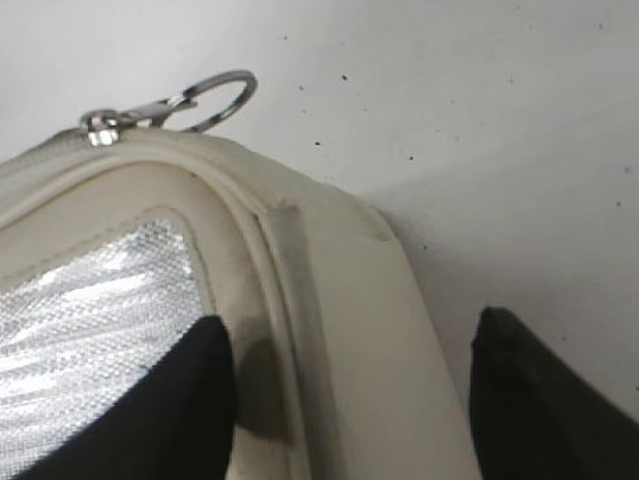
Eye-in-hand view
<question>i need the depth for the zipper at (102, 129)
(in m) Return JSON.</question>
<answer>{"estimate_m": 0.138}</answer>
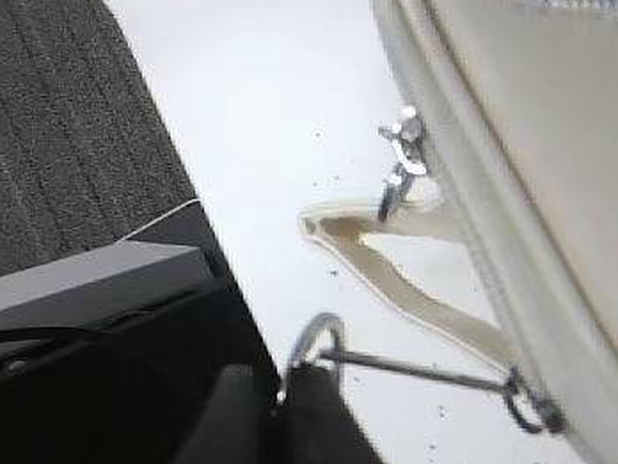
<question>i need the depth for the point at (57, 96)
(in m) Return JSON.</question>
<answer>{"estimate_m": 1.126}</answer>
